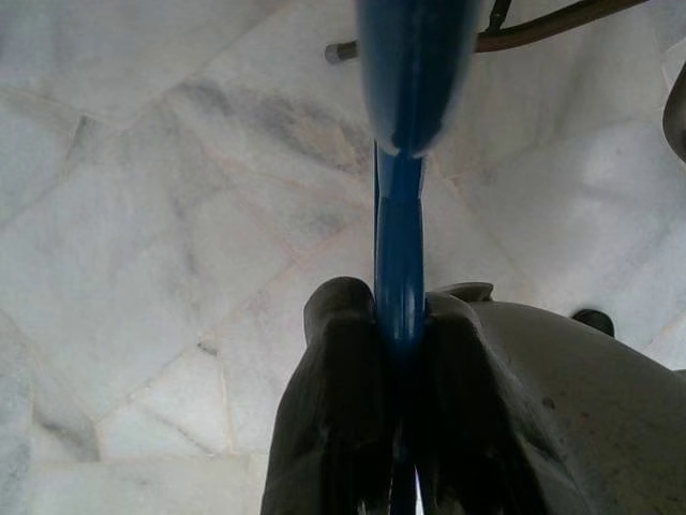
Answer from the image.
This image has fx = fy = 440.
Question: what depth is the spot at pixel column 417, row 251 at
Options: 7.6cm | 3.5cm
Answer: 7.6cm

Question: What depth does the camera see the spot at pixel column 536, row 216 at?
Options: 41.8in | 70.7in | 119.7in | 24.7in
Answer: 24.7in

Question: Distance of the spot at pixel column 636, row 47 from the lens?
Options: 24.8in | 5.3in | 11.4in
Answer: 24.8in

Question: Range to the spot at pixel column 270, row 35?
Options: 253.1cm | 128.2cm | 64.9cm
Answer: 64.9cm

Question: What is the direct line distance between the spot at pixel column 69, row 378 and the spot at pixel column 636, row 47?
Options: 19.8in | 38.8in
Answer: 38.8in

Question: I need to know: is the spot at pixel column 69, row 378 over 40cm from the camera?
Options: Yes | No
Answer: Yes

